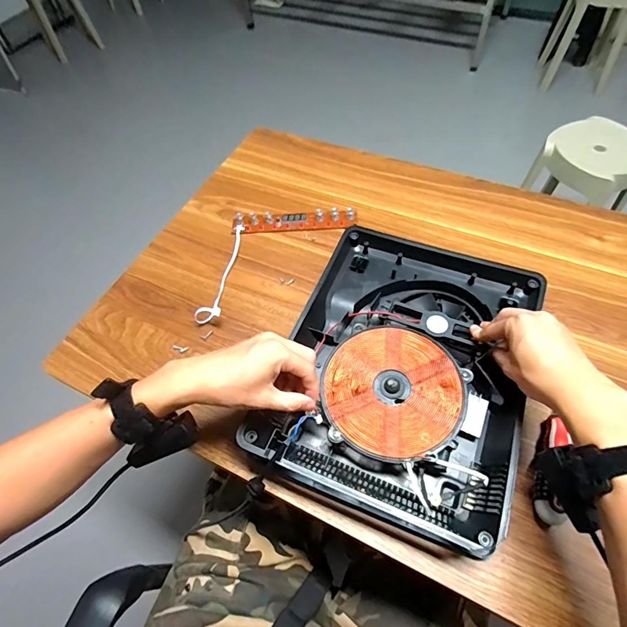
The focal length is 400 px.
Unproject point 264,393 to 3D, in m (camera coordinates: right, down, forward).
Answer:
(-0.049, 0.080, 0.400)

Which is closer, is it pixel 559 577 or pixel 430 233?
pixel 559 577

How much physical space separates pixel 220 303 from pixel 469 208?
0.428 meters

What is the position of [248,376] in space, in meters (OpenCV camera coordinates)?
(-0.063, 0.061, 0.389)

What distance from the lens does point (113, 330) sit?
584 mm

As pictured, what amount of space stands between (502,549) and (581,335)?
296 mm

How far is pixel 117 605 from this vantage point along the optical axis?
47.9 cm

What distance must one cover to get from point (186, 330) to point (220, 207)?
24.9 centimetres

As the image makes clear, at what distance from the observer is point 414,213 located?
2.201 feet

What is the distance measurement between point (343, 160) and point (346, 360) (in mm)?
439

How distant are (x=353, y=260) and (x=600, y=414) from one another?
34.8cm

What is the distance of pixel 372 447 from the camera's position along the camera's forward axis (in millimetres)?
417

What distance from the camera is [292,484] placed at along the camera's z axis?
1.485 feet

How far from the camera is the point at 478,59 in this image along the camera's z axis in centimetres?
230.0

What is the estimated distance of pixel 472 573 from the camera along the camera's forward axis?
1.319 ft

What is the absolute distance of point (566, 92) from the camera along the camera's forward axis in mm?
2145

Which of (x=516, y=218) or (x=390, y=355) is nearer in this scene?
(x=390, y=355)

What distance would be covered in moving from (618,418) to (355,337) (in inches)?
10.22

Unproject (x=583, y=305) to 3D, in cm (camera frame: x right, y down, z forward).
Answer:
(37.4, -1.1, 56.1)

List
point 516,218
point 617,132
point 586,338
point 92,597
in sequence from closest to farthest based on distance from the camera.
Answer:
point 92,597 → point 586,338 → point 516,218 → point 617,132

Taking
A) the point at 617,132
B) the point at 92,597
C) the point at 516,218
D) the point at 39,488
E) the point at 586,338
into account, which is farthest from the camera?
the point at 617,132

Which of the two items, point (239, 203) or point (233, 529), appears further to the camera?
point (239, 203)

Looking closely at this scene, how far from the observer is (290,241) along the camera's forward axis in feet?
2.138
